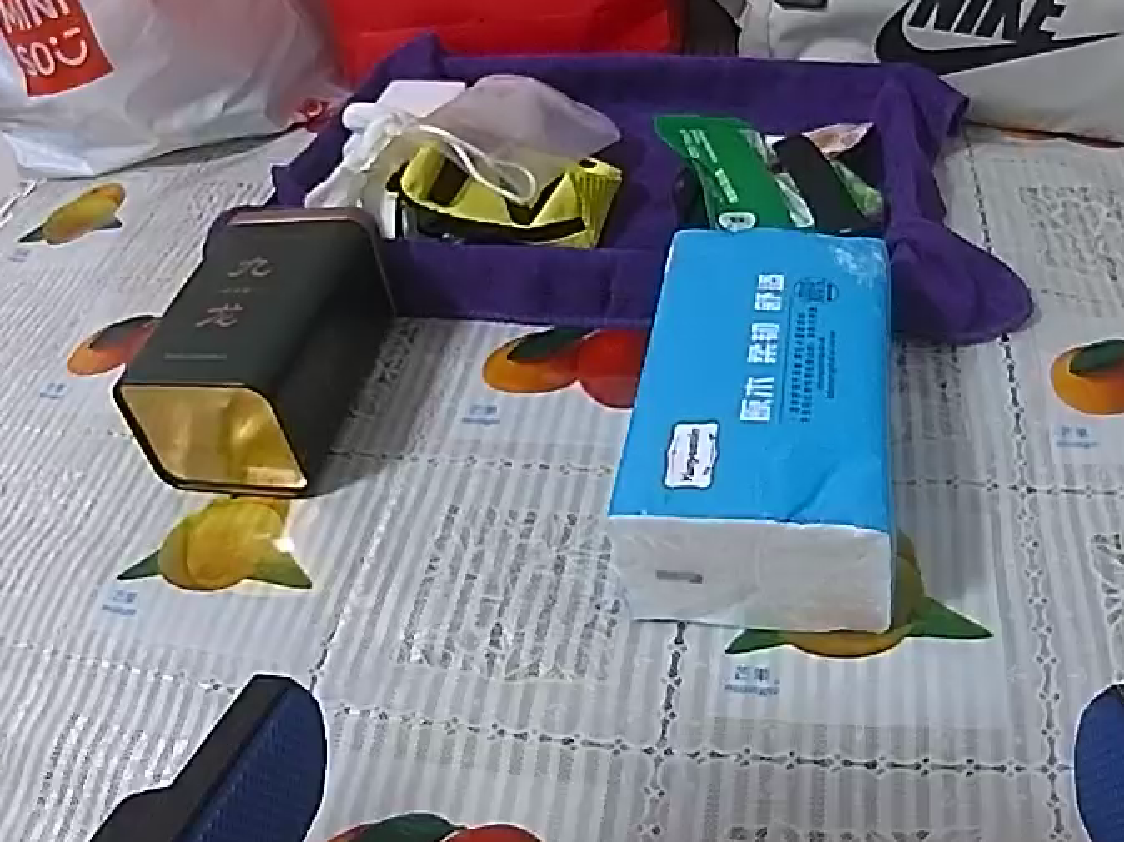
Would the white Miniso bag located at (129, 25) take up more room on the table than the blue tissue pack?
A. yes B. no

A

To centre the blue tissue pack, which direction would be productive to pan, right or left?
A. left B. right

B

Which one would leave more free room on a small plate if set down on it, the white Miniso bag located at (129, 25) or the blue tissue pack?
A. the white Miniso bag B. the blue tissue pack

B

